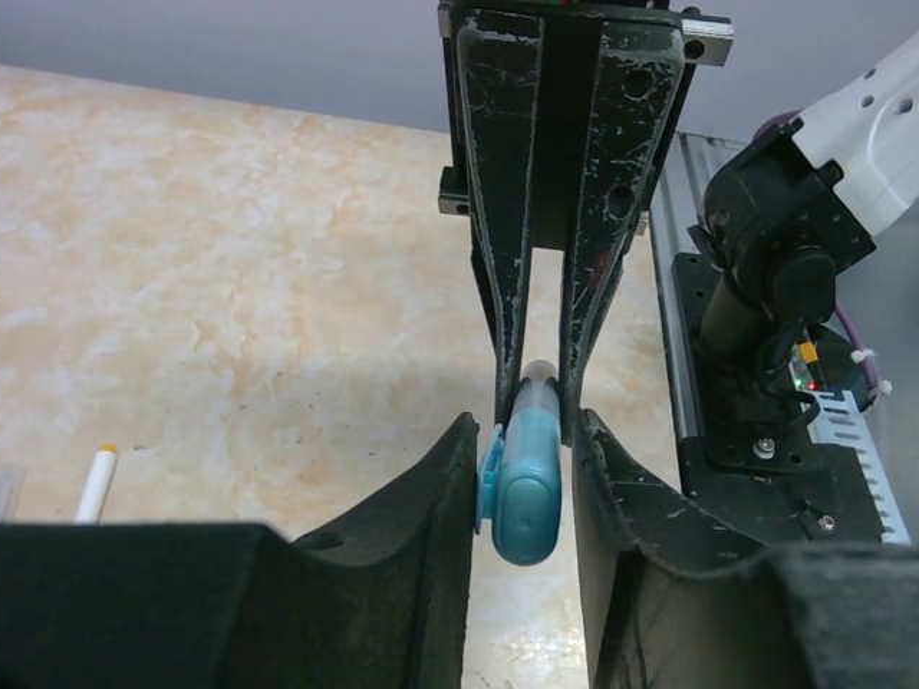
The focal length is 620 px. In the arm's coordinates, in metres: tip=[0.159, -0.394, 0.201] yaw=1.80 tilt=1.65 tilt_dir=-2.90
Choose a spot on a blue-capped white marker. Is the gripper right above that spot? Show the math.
Blue-capped white marker: pixel (520, 462)
Where the gripper would land: (483, 674)
Offset right in the picture ≈ -0.003 m
Offset up in the picture ≈ -0.019 m (as if seen from straight overhead; perspective puts the point's pixel above the landing spot)
Picture right, in the arm's axes = (cos(yaw), sin(yaw)) = (cos(1.80), sin(1.80)) = (-0.227, 0.974)
Picture up, in the arm's axes = (-sin(yaw), cos(yaw)) = (-0.974, -0.227)
Move = offset right × picture right + offset up × picture up = -0.003 × (-0.227, 0.974) + (-0.019) × (-0.974, -0.227) = (0.019, 0.001) m
New position = tip + move = (0.159, -0.394) + (0.019, 0.001) = (0.178, -0.393) m
Distance to move = √(0.019² + 0.001²) = 0.019 m
Lined up (within 0.02 m)? 0.019 < 0.02, so yes
